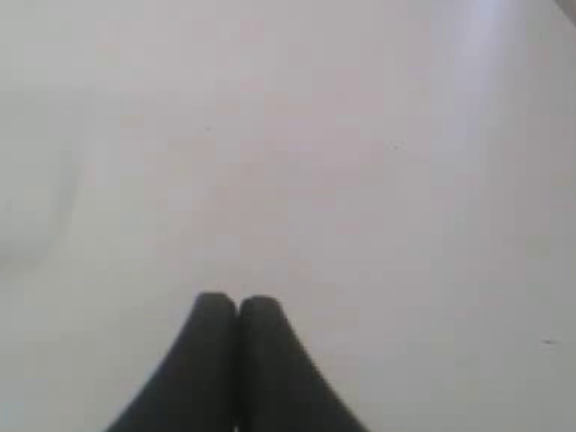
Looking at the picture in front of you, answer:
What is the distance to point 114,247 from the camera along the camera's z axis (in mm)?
348

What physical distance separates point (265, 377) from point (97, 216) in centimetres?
29.0

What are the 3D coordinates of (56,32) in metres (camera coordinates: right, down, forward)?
(-0.167, -0.132, 0.515)

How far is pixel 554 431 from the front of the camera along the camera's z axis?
0.929 ft

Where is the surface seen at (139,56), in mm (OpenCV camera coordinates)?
(-101, -109, 492)

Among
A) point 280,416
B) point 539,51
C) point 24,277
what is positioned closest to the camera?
point 280,416

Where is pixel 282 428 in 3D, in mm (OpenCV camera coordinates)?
(-1, 22, 80)

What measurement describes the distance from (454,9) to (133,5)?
24.3cm

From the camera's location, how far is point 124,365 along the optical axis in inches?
11.69

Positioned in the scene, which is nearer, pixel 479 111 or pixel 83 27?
pixel 479 111

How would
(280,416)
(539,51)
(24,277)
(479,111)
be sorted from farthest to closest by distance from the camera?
(539,51) → (479,111) → (24,277) → (280,416)

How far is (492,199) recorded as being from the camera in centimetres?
38.4

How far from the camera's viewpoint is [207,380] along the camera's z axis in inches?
3.58

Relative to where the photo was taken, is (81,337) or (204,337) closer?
(204,337)

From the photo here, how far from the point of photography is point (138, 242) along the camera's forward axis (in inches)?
13.84

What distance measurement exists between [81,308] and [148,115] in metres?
0.15

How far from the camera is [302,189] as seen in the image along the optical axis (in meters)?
0.39

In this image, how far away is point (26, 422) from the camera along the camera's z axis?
276 mm

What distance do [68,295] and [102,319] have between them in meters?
0.02

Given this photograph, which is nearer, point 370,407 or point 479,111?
point 370,407

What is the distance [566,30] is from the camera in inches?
20.93

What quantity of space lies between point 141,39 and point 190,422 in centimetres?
46.2

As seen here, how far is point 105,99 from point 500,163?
23.5 centimetres
